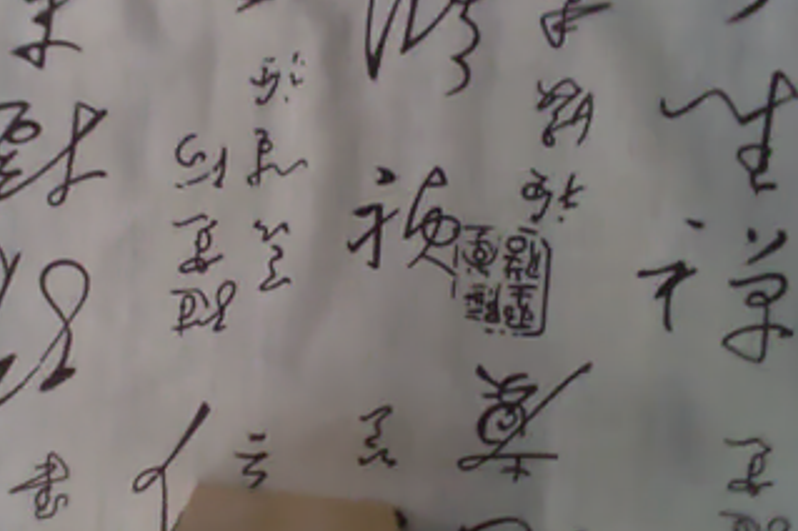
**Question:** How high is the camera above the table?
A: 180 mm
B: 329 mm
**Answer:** B

